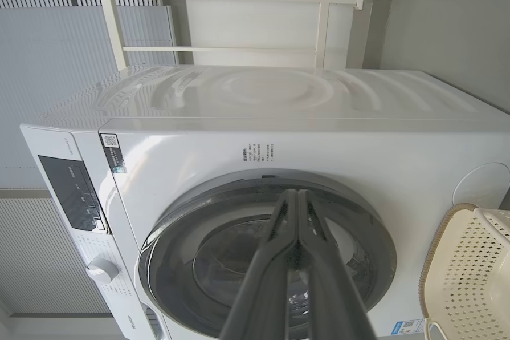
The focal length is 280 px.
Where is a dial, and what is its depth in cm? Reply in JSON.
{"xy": [101, 270], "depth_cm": 50.2}
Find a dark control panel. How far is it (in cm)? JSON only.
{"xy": [74, 192], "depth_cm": 43.8}
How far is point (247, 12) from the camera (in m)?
1.09
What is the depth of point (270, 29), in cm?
112.6
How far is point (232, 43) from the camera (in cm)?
114.9
